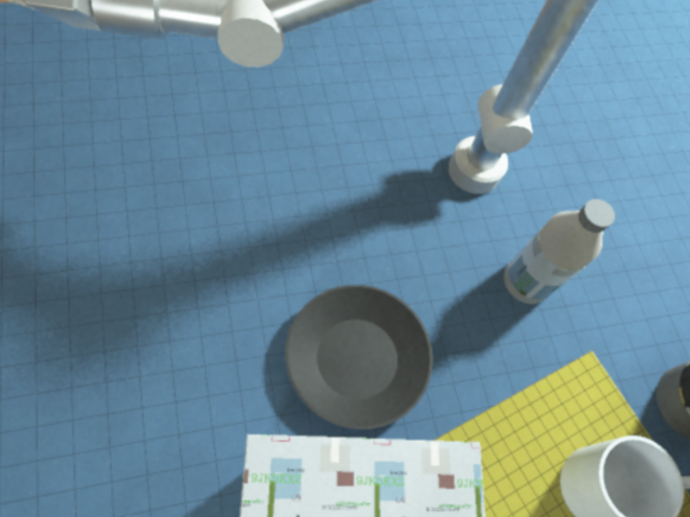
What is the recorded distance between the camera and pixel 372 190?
72.1 cm

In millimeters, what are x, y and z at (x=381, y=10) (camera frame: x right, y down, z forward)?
(53, -362, 857)

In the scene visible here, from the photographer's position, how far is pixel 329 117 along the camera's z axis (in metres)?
0.76

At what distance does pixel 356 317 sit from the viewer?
2.100 ft

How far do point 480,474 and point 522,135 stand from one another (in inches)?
15.50

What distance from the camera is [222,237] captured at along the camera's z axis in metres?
0.67

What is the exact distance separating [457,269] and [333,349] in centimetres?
18.3

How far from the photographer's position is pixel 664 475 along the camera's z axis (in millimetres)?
552

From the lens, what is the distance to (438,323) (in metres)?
0.66

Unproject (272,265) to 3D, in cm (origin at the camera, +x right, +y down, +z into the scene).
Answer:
(-8.3, 0.9, 66.0)

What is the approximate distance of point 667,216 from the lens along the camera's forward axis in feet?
2.50

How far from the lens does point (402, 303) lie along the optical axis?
0.64 metres

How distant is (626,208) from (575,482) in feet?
1.24

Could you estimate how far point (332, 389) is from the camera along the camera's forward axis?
0.60 m

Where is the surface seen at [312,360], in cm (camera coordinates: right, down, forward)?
(-3.4, 10.9, 61.1)
